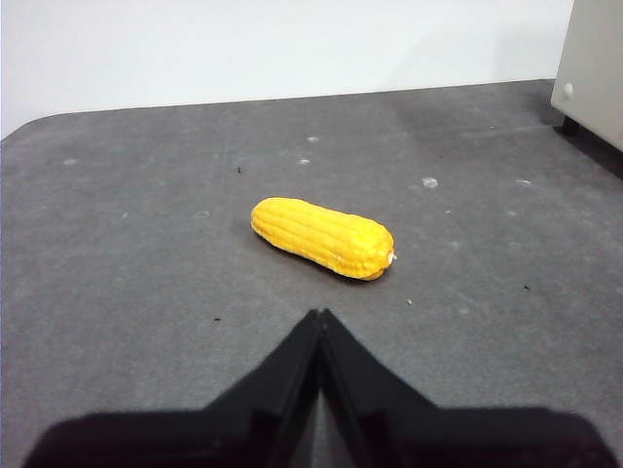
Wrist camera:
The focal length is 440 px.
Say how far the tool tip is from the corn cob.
20 cm
